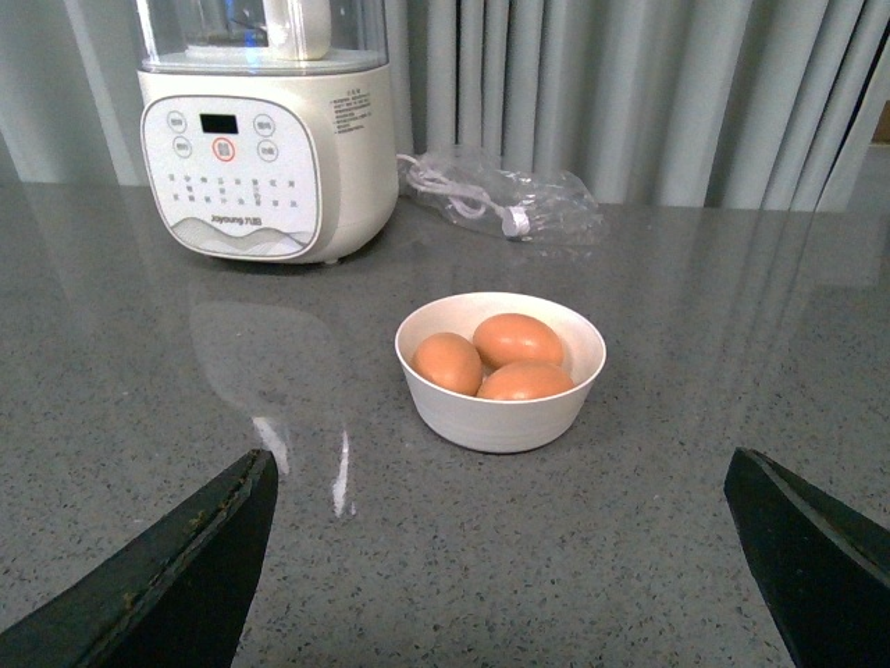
Between the bowl near [502, 411] and the appliance near [259, 169], my fingertips are closest to the bowl.
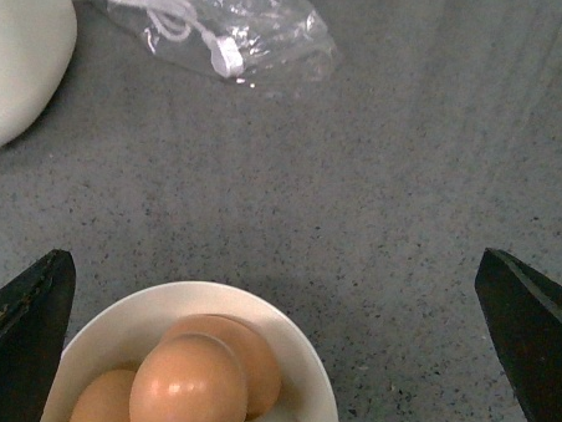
Between the white bowl near [295, 372] and the topmost egg near [190, 396], my fingertips are closest to the topmost egg.
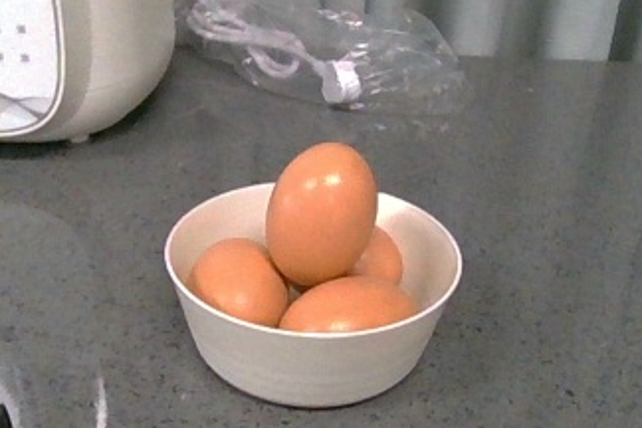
Between the egg near [321, 211] and the white bowl near [310, 337], my fingertips are closest to the white bowl.
